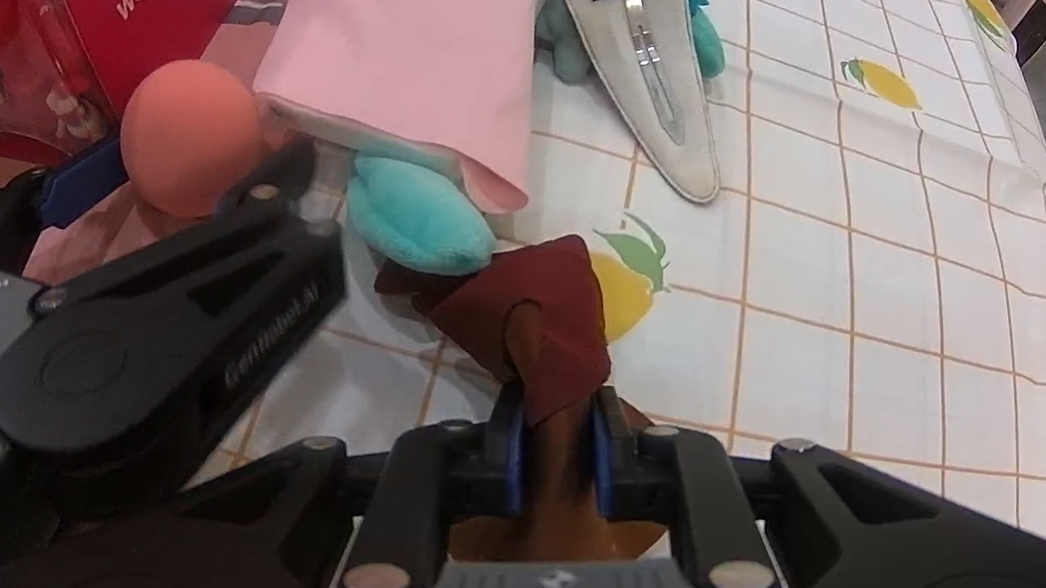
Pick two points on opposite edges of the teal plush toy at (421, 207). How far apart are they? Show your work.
True span ≈ 3.1 cm
Edge pixels: (372, 248), (453, 181)
Apparent span = √((453 − 372)² + (248 − 181)²) = 105 px
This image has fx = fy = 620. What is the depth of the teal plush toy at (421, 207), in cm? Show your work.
Depth = focal length × true span / apparent span = 620 × 3.1 / 105 = 18.3 cm
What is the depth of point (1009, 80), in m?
0.349
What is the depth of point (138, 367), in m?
0.085
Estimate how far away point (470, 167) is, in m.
0.185
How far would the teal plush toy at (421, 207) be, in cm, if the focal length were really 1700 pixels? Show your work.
Depth = focal length × true span / apparent span = 1700 × 3.1 / 105 = 50.2 cm
